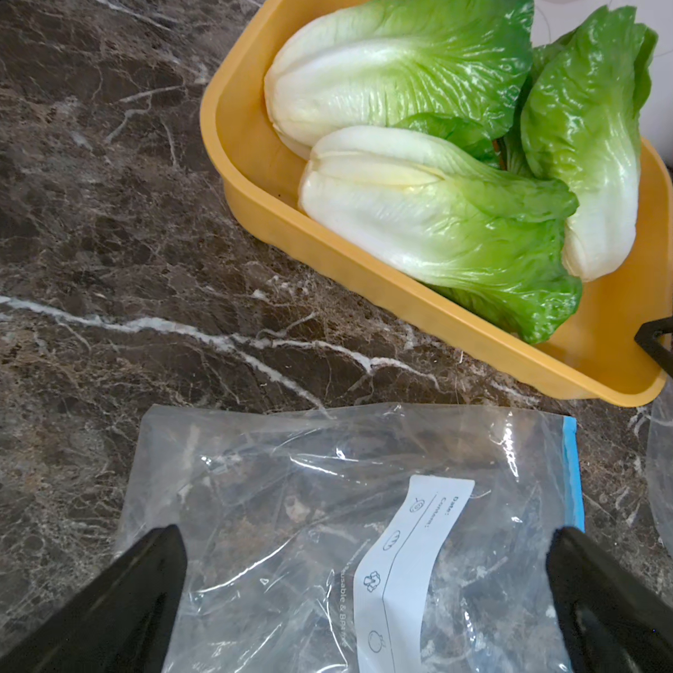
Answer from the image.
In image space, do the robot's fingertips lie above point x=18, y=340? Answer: no
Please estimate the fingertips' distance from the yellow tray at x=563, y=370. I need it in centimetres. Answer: about 19.5 cm
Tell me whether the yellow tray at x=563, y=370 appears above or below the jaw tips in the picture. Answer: above
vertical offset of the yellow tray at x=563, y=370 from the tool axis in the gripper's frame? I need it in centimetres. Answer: 3.8 cm down
